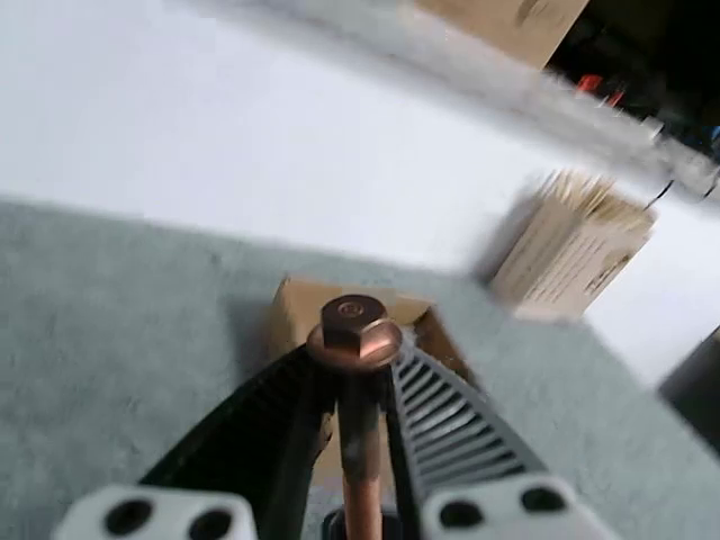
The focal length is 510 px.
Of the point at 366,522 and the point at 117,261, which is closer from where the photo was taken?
the point at 366,522

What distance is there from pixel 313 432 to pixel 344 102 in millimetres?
423

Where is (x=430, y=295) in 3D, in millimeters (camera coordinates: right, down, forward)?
(88, 33, 636)

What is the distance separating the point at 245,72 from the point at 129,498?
415 mm

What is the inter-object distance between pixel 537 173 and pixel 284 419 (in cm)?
61.7

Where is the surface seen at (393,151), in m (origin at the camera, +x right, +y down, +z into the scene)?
(0.035, -0.126, 0.541)

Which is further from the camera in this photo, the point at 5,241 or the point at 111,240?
the point at 111,240

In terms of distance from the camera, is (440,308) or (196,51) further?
(440,308)

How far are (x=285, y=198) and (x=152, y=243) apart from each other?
137 mm

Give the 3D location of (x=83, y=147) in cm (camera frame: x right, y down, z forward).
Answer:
(-22.8, -10.0, 42.0)

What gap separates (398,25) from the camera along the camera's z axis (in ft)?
1.395

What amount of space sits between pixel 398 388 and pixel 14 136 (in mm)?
420

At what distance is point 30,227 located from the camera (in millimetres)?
413

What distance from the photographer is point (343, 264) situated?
601 millimetres

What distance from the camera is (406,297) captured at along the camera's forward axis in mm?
479

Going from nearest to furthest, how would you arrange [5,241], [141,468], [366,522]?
[366,522], [141,468], [5,241]

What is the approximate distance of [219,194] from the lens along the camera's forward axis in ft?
1.623

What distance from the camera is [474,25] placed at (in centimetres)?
51.9

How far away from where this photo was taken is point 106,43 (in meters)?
0.380

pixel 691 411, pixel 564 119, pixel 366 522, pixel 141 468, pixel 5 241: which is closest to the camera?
pixel 366 522

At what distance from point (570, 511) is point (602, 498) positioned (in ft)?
1.524

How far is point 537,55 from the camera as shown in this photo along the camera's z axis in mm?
561

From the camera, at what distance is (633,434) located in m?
0.579
